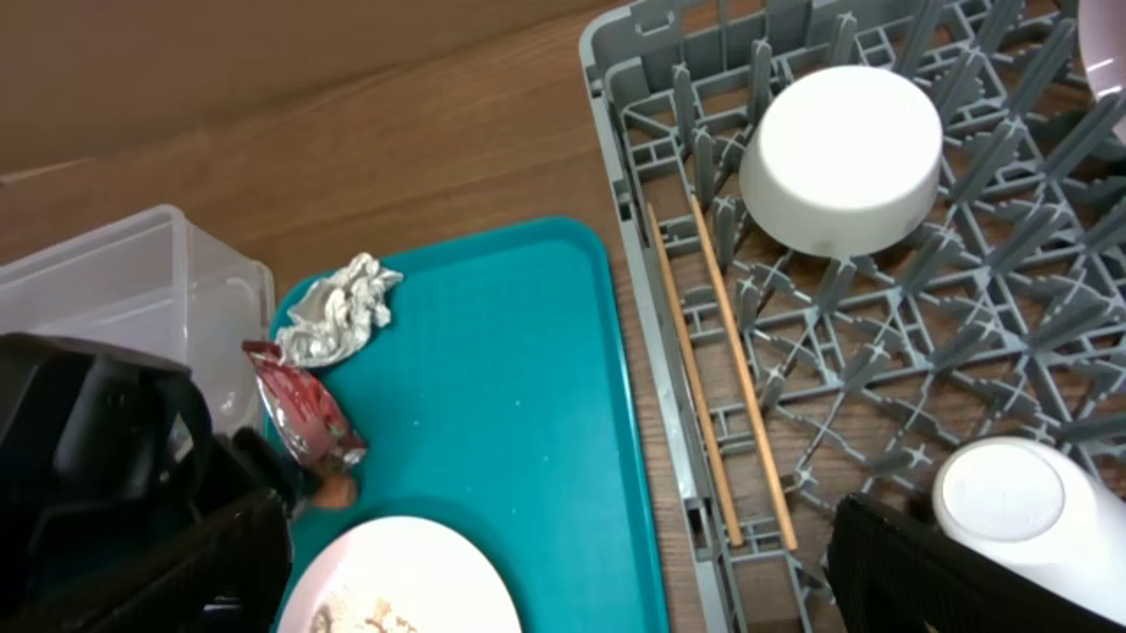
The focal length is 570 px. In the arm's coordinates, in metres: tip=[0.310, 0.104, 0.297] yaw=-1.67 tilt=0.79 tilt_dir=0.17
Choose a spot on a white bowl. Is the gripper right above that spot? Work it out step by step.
White bowl: at (838, 169)
Going straight down, the gripper lands at: (677, 511)
Offset right in the image ≈ 0.107 m
Offset up in the image ≈ 0.187 m
Image right, in the arm's axes = (cos(yaw), sin(yaw)) = (cos(-1.67), sin(-1.67)) = (-0.099, -0.995)
Image up, in the arm's axes = (-sin(yaw), cos(yaw)) = (0.995, -0.099)
Move = offset right · image right + offset up · image up = 0.107 · (-0.099, -0.995) + 0.187 · (0.995, -0.099) = (0.175, -0.125) m
New position = tip + move = (0.310, 0.104) + (0.175, -0.125) = (0.485, -0.021) m
Distance to move = √(0.175² + (-0.125)²) = 0.215 m
Lined up (within 0.02 m)? 0.215 ≥ 0.02, so no
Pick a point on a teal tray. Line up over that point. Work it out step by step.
Teal tray: at (482, 392)
Going straight down, the gripper lands at: (677, 511)
Offset right in the image ≈ -0.142 m
Offset up in the image ≈ 0.084 m
Image right, in the arm's axes = (cos(yaw), sin(yaw)) = (cos(-1.67), sin(-1.67)) = (-0.099, -0.995)
Image up, in the arm's axes = (-sin(yaw), cos(yaw)) = (0.995, -0.099)
Move = offset right · image right + offset up · image up = -0.142 · (-0.099, -0.995) + 0.084 · (0.995, -0.099) = (0.098, 0.133) m
New position = tip + move = (0.310, 0.104) + (0.098, 0.133) = (0.408, 0.237) m
Distance to move = √(0.098² + 0.133²) = 0.165 m
Lined up already (within 0.02 m)? 0.165 ≥ 0.02, so no
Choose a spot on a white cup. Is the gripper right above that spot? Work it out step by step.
White cup: at (1023, 507)
Going straight down, the gripper lands at: (677, 511)
Offset right in the image ≈ 0.147 m
Offset up in the image ≈ 0.004 m
Image right, in the arm's axes = (cos(yaw), sin(yaw)) = (cos(-1.67), sin(-1.67)) = (-0.099, -0.995)
Image up, in the arm's axes = (-sin(yaw), cos(yaw)) = (0.995, -0.099)
Move = offset right · image right + offset up · image up = 0.147 · (-0.099, -0.995) + 0.004 · (0.995, -0.099) = (-0.011, -0.147) m
New position = tip + move = (0.310, 0.104) + (-0.011, -0.147) = (0.299, -0.043) m
Distance to move = √((-0.011)² + (-0.147)²) = 0.147 m
Lined up (within 0.02 m)? 0.147 ≥ 0.02, so no
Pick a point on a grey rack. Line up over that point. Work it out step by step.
Grey rack: at (936, 343)
Going straight down, the gripper lands at: (677, 511)
Offset right in the image ≈ 0.167 m
Offset up in the image ≈ 0.101 m
Image right, in the arm's axes = (cos(yaw), sin(yaw)) = (cos(-1.67), sin(-1.67)) = (-0.099, -0.995)
Image up, in the arm's axes = (-sin(yaw), cos(yaw)) = (0.995, -0.099)
Move = offset right · image right + offset up · image up = 0.167 · (-0.099, -0.995) + 0.101 · (0.995, -0.099) = (0.084, -0.176) m
New position = tip + move = (0.310, 0.104) + (0.084, -0.176) = (0.394, -0.072) m
Distance to move = √(0.084² + (-0.176)²) = 0.195 m
Lined up already (within 0.02 m)? 0.195 ≥ 0.02, so no
